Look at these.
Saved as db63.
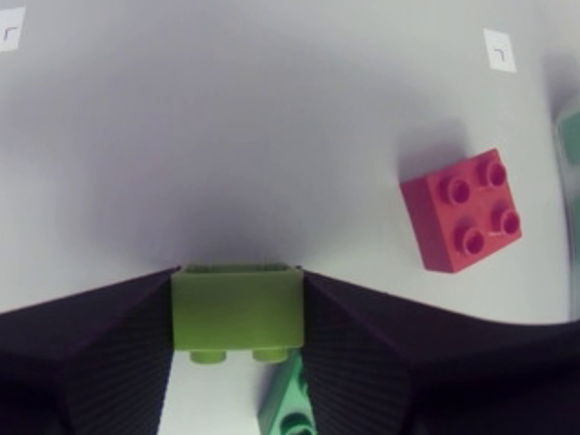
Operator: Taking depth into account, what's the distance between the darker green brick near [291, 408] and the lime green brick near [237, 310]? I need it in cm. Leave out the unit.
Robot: 4.1
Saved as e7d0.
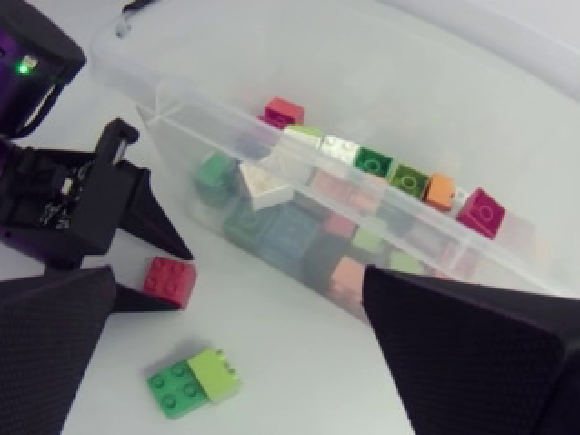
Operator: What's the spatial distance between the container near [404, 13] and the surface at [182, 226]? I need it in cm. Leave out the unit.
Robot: 24.1
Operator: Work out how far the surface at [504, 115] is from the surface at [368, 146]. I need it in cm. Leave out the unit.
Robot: 12.9
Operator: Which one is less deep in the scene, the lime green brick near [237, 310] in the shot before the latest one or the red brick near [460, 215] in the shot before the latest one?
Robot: lime green brick
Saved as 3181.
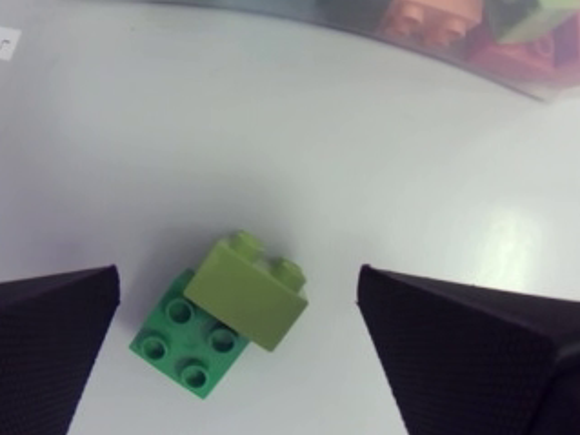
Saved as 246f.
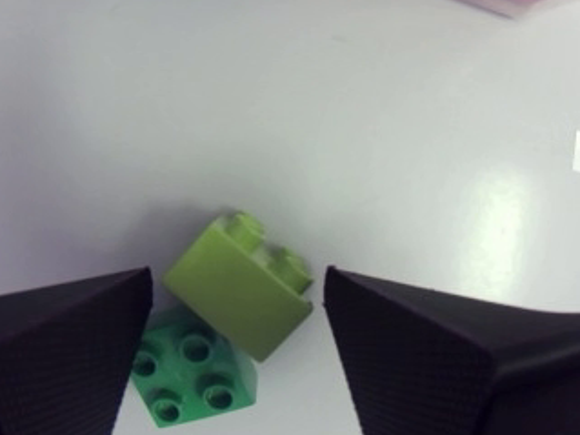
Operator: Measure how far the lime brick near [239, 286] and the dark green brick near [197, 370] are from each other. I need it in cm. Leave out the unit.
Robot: 3.0
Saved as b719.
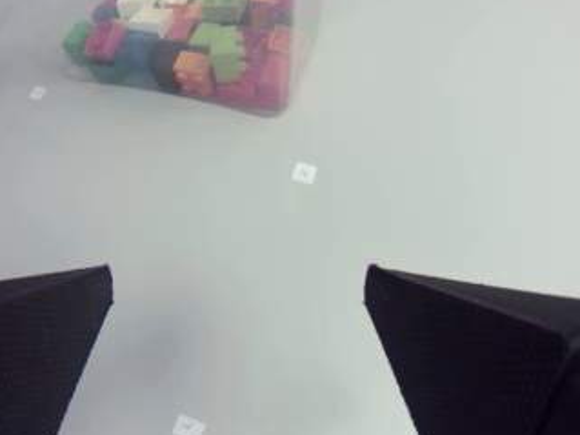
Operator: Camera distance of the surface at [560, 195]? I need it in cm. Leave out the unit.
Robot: 29.2
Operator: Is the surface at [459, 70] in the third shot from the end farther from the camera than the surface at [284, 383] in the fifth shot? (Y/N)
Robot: N.
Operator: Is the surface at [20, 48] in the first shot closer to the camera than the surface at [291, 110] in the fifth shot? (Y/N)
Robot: Y.
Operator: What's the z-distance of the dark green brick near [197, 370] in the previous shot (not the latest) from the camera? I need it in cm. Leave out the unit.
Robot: 11.0
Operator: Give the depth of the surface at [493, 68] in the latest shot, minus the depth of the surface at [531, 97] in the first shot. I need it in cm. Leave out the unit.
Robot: 19.8
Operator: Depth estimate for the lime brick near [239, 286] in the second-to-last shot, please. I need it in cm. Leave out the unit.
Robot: 10.4
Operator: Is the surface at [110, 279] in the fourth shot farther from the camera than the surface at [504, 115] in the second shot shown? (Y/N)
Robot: N.
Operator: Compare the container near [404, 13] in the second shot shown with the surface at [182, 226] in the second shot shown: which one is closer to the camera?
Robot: container near [404, 13] in the second shot shown
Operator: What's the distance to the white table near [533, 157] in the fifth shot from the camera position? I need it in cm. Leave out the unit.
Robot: 30.7
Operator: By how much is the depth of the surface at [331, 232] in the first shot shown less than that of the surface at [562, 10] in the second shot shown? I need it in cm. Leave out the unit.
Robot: 25.9
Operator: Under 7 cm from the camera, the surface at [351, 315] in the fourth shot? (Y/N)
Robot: N.
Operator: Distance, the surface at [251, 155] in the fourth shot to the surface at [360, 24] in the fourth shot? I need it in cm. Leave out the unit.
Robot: 5.5
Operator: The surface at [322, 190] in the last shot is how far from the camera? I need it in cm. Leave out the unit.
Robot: 29.8
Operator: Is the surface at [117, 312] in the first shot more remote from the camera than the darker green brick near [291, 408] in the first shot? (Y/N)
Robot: N.
